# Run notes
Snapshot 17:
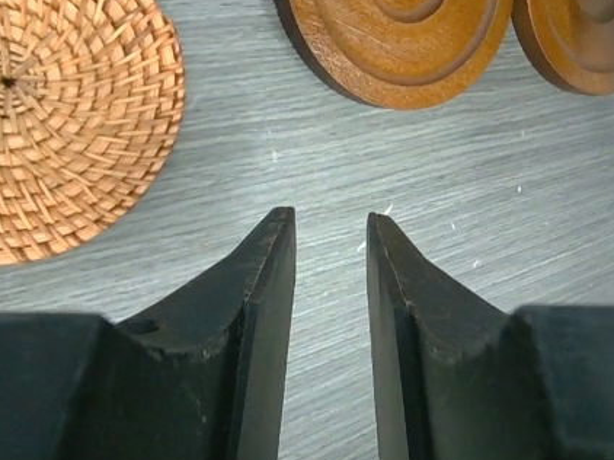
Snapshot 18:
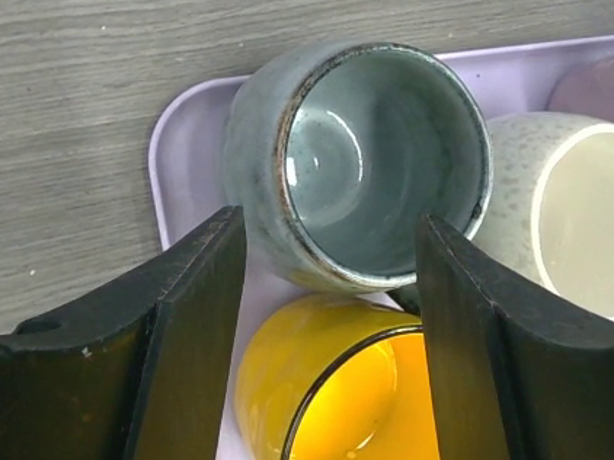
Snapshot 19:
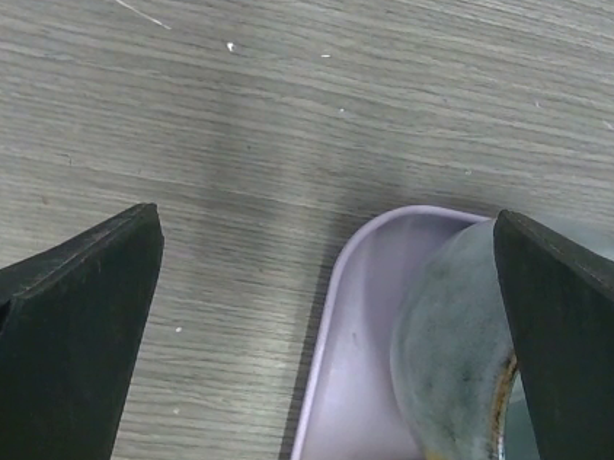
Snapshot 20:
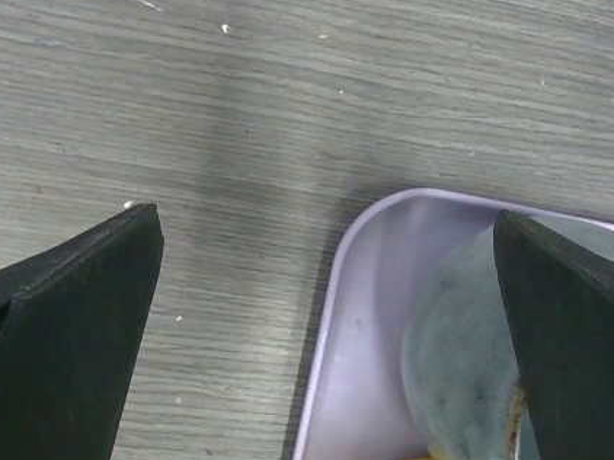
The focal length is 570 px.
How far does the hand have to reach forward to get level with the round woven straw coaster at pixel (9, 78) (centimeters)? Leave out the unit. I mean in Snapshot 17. 4.2
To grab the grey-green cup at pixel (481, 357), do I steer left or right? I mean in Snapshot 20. right
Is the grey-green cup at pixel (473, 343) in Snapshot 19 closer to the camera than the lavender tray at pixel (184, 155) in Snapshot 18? yes
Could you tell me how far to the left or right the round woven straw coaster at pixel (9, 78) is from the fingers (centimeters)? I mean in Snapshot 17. 9.5 to the left
